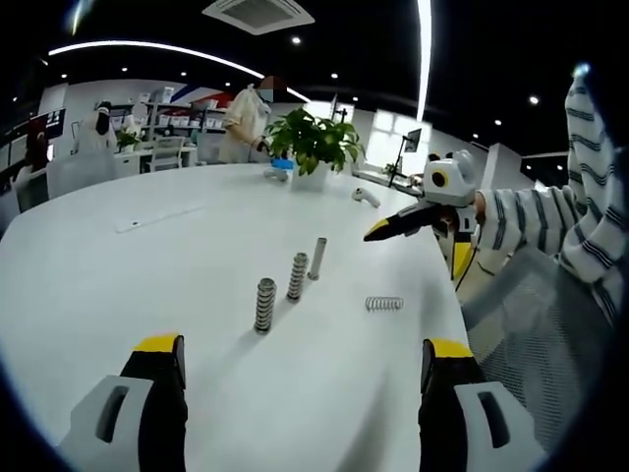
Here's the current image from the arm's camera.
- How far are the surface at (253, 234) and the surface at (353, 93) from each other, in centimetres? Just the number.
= 549
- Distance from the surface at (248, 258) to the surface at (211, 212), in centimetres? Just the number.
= 20
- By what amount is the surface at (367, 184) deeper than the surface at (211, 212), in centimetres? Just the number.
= 109
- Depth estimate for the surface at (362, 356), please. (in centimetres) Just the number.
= 18
